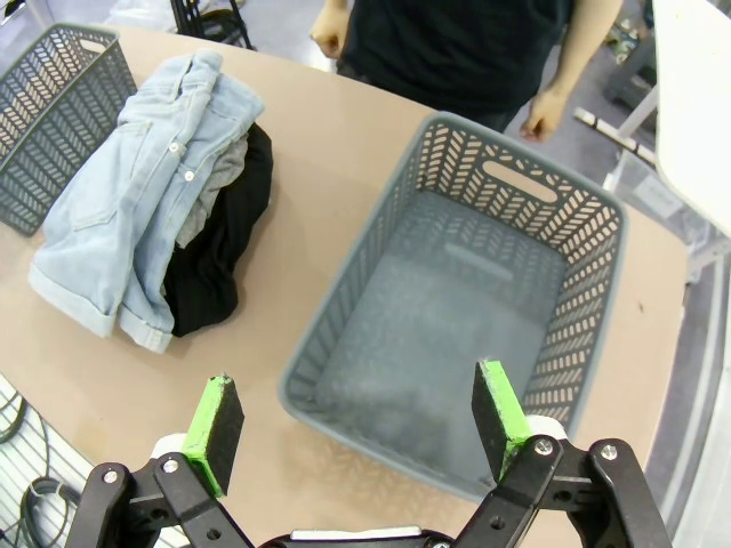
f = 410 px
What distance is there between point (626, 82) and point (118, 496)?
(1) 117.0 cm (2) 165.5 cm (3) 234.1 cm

(3)

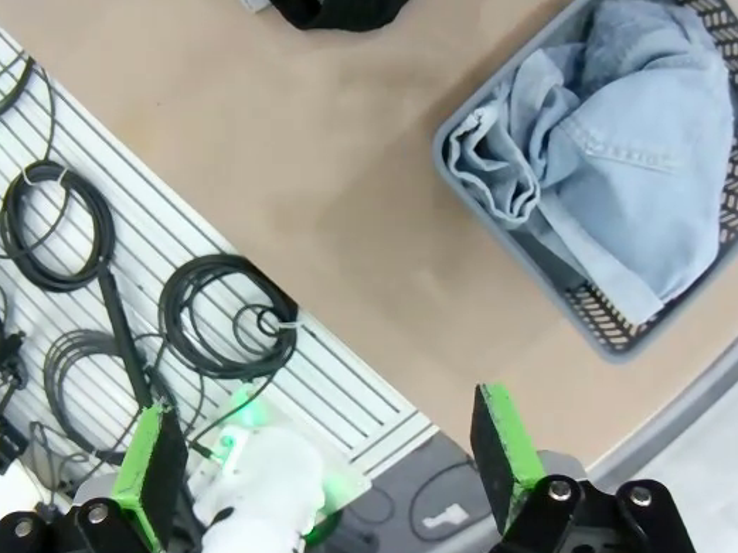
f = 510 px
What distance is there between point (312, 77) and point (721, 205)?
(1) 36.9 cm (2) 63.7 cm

(1)

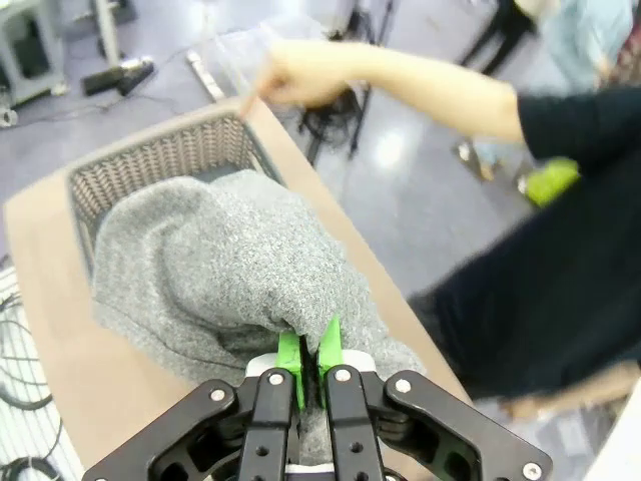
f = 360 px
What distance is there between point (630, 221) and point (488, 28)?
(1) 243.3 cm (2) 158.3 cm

(1)

